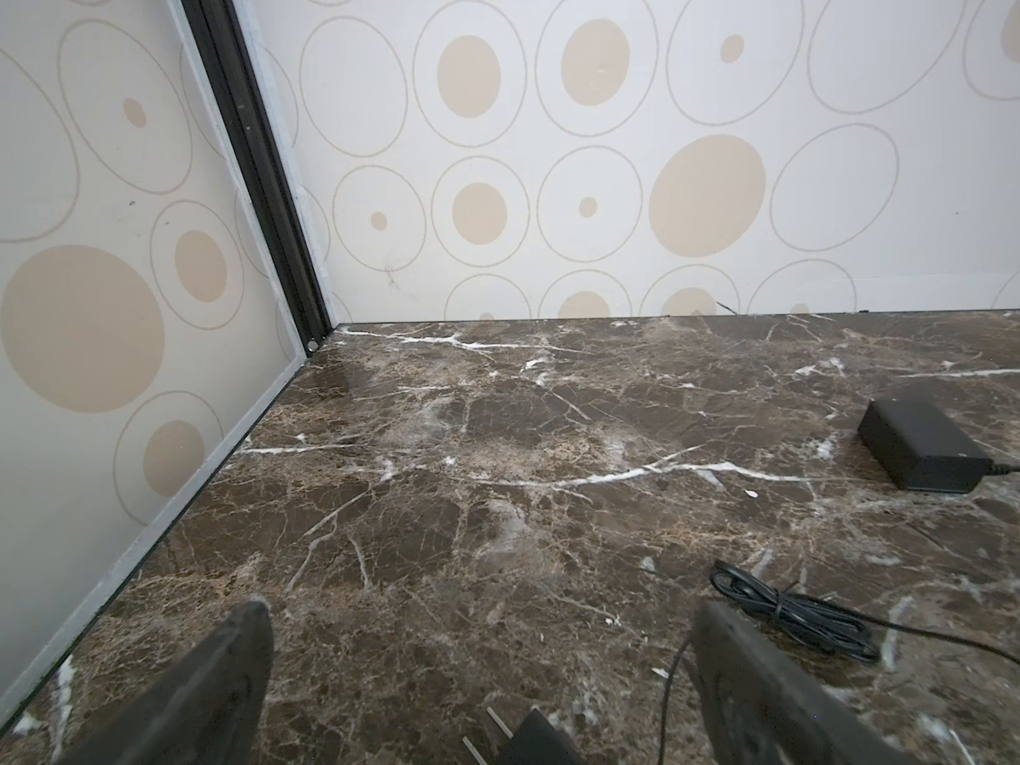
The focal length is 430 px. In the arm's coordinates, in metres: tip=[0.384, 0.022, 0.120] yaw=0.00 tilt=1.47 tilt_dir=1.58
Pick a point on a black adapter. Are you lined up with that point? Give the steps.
Black adapter: at (920, 444)
Where the gripper would land if it went straight down: below the image
Gap right in the image: about 0.240 m
Gap up in the image: about 0.130 m
Image right, in the arm's axes = (cos(yaw), sin(yaw)) = (cos(0.00), sin(0.00)) = (1.000, 0.000)
Image up, in the arm's axes = (-sin(yaw), cos(yaw)) = (0.000, 1.000)
Move = gap right * image right + gap up * image up = 0.240 * (1.000, 0.000) + 0.130 * (0.000, 1.000) = (0.240, 0.130) m
Target = tip + move = (0.384, 0.022) + (0.240, 0.130) = (0.624, 0.152) m
Distance to move = sqrt(0.240^2 + 0.130^2) = 0.273 m
Lined up (within 0.02 m)? 0.273 >= 0.02, so no
